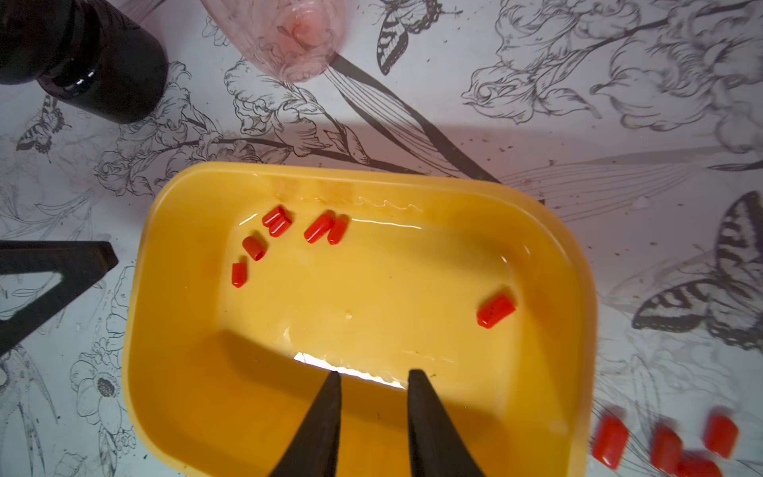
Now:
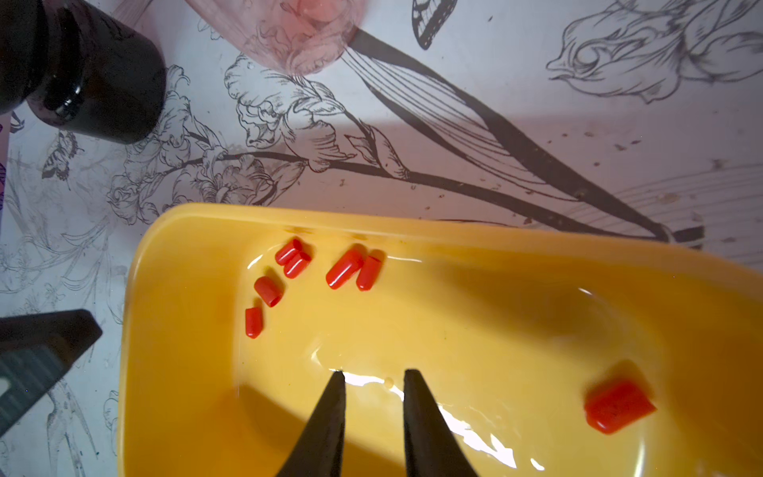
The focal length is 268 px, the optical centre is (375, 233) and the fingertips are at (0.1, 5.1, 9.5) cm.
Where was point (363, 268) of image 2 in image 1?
[333, 227]
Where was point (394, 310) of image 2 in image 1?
[355, 258]
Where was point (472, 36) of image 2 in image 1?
[416, 70]
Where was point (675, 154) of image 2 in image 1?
[530, 155]
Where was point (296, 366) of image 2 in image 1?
[273, 310]
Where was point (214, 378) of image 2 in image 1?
[201, 322]
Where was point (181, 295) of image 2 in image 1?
[184, 242]
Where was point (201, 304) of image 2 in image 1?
[197, 254]
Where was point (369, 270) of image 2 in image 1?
[337, 229]
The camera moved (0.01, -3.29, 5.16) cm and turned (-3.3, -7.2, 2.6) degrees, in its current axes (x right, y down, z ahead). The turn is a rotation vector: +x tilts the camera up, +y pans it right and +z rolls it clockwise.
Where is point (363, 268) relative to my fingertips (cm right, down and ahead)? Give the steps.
Same point in image 1: (333, 227)
Lens distortion: small
Without the rotation = (333, 227) rotated by (3.3, 7.2, -2.6) degrees = (366, 213)
Parallax in y = 213 - 268 = -55 px
Pixels from centre = 213 - 233 = -20 px
Depth = (focal length · move down - pixels from centre · move ahead) / parallax = (268 · (-3.29) - (-20) · 5.16) / (-55) = (-881.72 - (-103.2)) / (-55) = -778.52 / (-55) = 14.2 cm
Right of the camera ≈ -0.6 cm
Down from the camera ≈ 1.7 cm
From the fingertips = (right, down, depth) - fingertips = (-0.6, 1.7, 14.2) - (0.1, 5.1, 9.5) = (-0.7, -3.4, 4.7) cm
Between the fingers? no
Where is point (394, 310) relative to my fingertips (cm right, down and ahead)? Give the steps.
Same point in image 1: (355, 258)
Lens distortion: small
Without the rotation = (355, 258) rotated by (3.3, 7.2, -2.6) degrees = (390, 243)
Parallax in y = 243 - 310 = -67 px
Pixels from centre = 243 - 233 = 10 px
Depth = (focal length · move down - pixels from centre · move ahead) / parallax = (268 · (-3.29) - 10 · 5.16) / (-67) = (-881.72 - 51.6) / (-67) = -933.32 / (-67) = 13.9 cm
Right of the camera ≈ 1.0 cm
Down from the camera ≈ 3.7 cm
From the fingertips = (right, down, depth) - fingertips = (1.0, 3.7, 13.9) - (0.1, 5.1, 9.5) = (0.9, -1.4, 4.4) cm
Between the fingers? no
